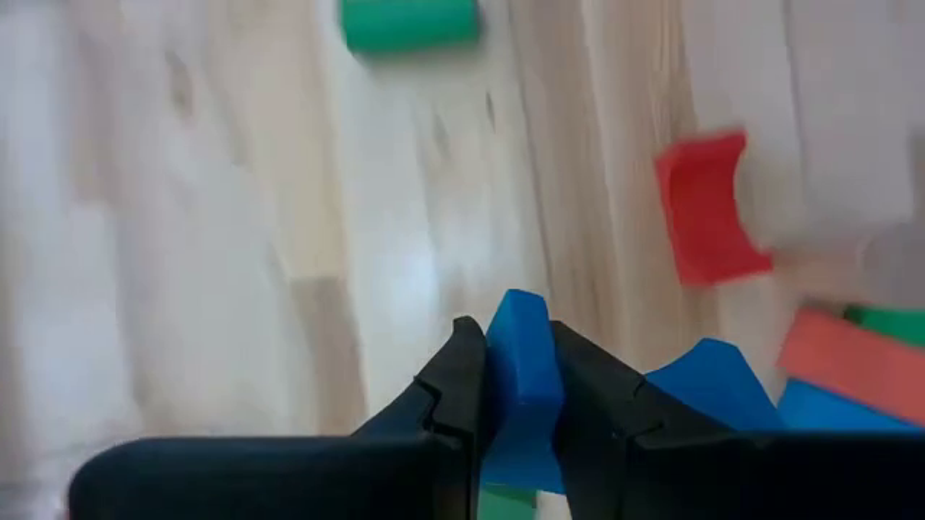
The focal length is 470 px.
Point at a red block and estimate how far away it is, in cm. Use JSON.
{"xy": [717, 257], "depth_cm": 19.0}
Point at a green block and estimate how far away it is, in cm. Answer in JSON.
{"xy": [898, 324], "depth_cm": 19.3}
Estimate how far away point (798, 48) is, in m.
0.209
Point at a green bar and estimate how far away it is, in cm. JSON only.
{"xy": [390, 26], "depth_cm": 20.8}
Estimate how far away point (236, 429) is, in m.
0.246
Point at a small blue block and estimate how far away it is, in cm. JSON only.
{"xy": [518, 464], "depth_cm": 9.1}
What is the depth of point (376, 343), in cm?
23.6
